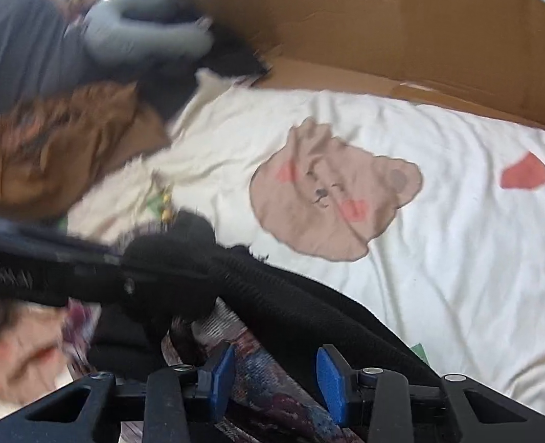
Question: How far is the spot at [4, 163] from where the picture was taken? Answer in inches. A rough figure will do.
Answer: 20 in.

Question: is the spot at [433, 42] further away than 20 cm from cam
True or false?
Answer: True.

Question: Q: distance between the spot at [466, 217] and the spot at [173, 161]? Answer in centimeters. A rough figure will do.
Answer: 41 cm.

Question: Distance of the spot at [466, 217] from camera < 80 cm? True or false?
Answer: True.

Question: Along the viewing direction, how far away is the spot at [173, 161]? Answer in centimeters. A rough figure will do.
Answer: 56 cm.

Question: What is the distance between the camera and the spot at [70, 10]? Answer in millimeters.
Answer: 652 mm.

